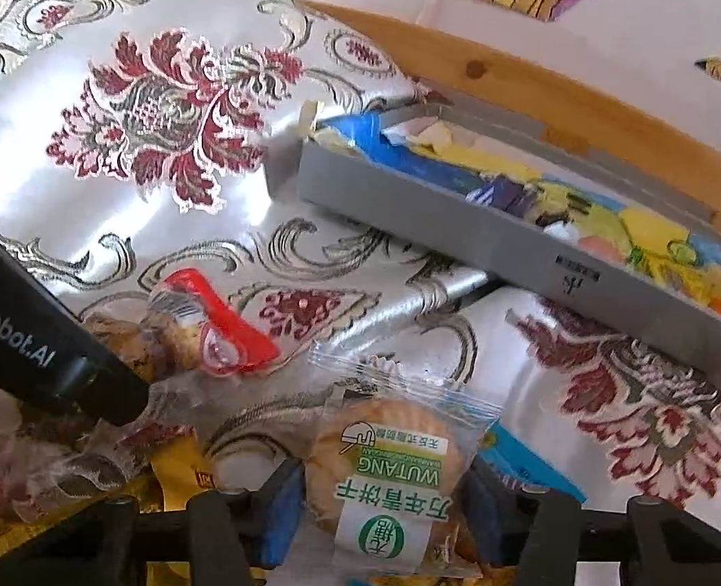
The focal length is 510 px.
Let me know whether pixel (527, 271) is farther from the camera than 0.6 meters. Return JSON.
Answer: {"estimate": false}
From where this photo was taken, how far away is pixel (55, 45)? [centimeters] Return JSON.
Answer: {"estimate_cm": 26.3}
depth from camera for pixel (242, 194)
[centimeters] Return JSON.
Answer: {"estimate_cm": 30.2}
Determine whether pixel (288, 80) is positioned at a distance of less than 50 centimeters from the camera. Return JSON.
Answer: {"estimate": true}
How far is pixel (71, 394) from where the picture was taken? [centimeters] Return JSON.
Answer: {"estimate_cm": 9.2}
